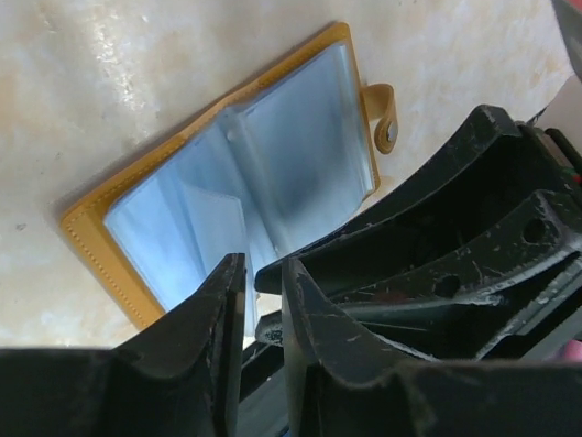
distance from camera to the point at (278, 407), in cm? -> 31.7 centimetres.
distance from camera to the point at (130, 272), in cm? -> 19.5 centimetres.
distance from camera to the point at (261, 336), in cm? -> 19.8 centimetres.
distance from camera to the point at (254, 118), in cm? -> 20.2 centimetres.
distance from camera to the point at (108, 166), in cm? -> 17.7 centimetres.
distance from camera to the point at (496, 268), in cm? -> 15.3 centimetres.
